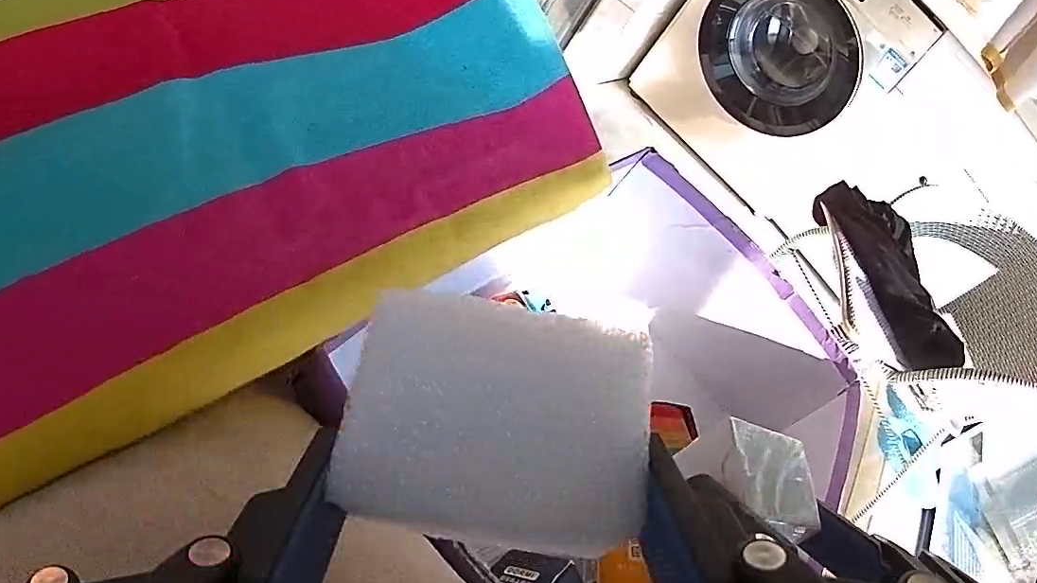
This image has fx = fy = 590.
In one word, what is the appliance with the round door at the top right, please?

Washer

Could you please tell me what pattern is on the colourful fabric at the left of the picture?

Wide multicoloured stripes

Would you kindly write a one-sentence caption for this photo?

A gripper holds a pale foam block above an open box in a sunlit, cluttered room.

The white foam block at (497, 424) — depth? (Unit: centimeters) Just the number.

10.2

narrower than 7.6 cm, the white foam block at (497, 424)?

Yes.

